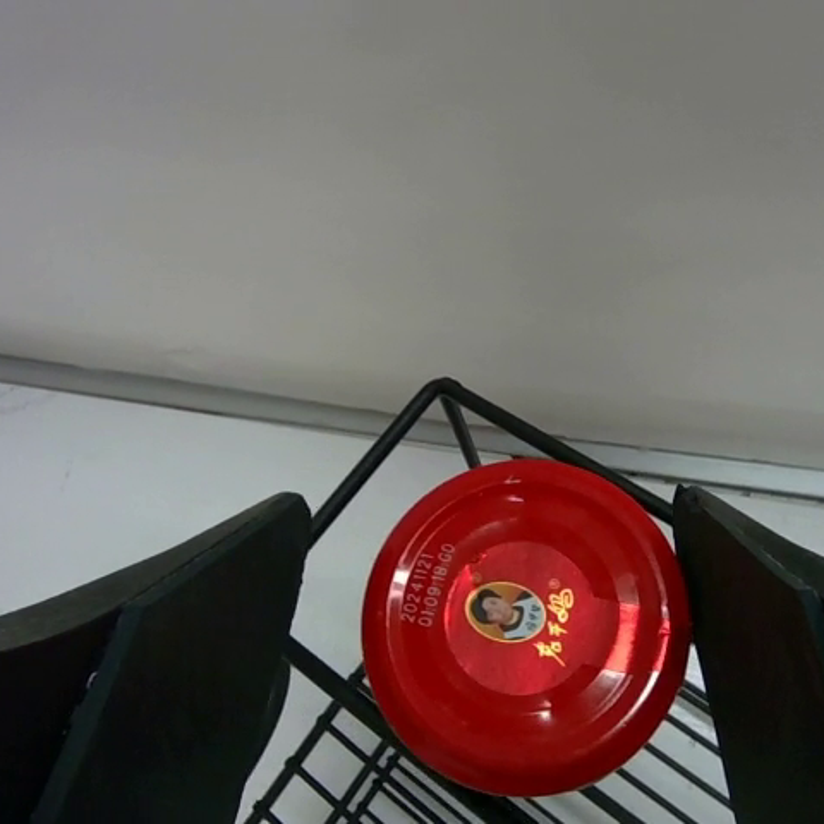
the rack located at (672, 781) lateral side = right
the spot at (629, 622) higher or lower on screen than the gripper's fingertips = lower
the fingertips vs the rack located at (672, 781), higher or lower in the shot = higher
